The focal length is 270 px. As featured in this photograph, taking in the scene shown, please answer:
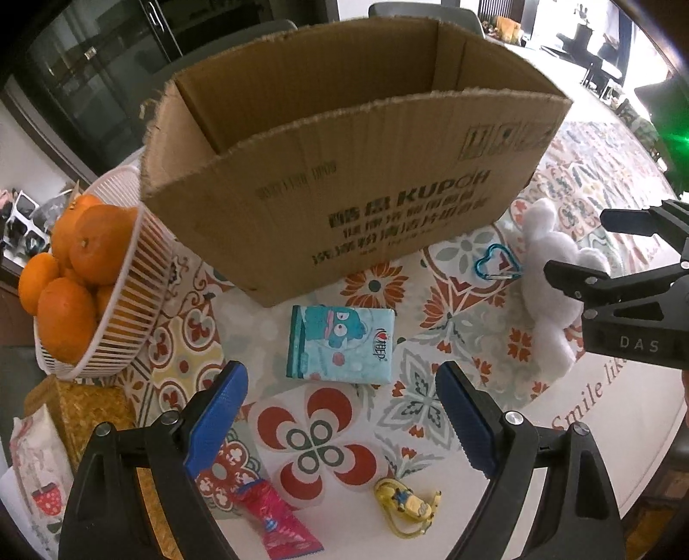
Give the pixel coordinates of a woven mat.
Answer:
[91,409]

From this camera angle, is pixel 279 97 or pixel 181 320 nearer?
pixel 279 97

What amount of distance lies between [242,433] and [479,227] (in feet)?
0.89

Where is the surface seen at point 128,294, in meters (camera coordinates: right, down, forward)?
(-0.178, 0.001, 0.169)

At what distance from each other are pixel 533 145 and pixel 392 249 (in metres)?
0.13

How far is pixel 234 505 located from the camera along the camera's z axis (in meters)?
0.16

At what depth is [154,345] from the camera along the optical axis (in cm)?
21.3

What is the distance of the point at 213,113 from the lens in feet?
0.53

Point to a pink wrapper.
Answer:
[276,521]

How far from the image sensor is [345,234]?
147 mm

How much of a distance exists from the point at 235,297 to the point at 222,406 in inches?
5.84

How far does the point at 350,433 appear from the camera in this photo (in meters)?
0.18

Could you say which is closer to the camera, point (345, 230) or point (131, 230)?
point (345, 230)

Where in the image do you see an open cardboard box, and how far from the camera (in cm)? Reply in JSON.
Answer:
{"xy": [345, 181], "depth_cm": 10.5}

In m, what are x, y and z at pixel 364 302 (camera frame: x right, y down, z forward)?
(0.019, 0.007, 0.208)

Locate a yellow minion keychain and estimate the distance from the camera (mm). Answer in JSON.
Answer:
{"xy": [409, 504], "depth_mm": 135}

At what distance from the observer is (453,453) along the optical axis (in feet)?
0.53

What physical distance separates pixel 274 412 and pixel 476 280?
197 millimetres

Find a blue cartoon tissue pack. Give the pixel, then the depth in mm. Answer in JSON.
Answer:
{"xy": [340, 345], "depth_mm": 171}

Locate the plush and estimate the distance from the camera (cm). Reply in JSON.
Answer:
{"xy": [549, 305], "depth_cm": 15.1}

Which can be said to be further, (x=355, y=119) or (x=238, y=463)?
(x=238, y=463)

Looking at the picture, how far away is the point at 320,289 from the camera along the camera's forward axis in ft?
0.70

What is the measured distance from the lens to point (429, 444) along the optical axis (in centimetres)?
16.8
